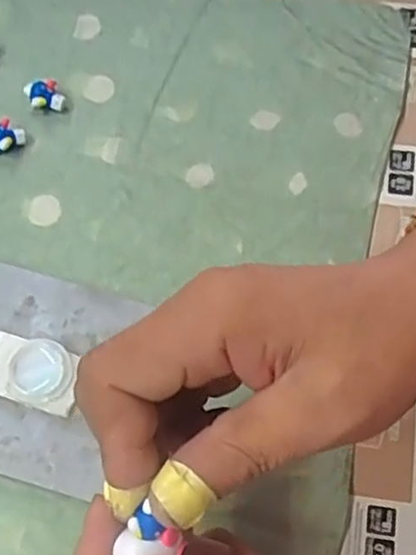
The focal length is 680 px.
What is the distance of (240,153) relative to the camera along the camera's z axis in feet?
1.274

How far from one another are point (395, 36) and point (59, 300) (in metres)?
0.241

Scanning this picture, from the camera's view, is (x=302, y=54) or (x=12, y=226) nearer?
(x=12, y=226)

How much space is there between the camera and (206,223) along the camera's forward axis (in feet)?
1.193

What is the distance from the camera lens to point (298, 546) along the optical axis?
0.287 m

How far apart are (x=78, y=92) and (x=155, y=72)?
44 mm

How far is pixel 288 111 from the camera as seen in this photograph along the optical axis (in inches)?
15.70

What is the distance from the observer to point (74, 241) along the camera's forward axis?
1.171ft

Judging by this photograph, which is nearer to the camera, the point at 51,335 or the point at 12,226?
the point at 51,335

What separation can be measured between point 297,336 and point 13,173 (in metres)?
0.219

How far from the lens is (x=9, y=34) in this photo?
416 mm

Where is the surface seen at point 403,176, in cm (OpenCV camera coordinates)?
(10.2, -4.9, 38.5)

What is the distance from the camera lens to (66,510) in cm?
29.0

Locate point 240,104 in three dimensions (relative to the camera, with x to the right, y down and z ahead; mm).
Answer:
(17, -90, 400)

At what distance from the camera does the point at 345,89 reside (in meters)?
0.407

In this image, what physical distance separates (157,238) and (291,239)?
0.068 m

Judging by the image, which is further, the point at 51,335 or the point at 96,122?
the point at 96,122

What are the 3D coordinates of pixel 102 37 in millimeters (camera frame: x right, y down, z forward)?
(-61, -130, 419)

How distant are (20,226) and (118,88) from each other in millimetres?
98

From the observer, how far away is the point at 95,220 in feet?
1.186

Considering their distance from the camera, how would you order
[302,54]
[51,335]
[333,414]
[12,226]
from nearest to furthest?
[333,414] → [51,335] → [12,226] → [302,54]

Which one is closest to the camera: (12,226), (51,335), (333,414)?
(333,414)

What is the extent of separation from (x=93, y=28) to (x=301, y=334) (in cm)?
27.7
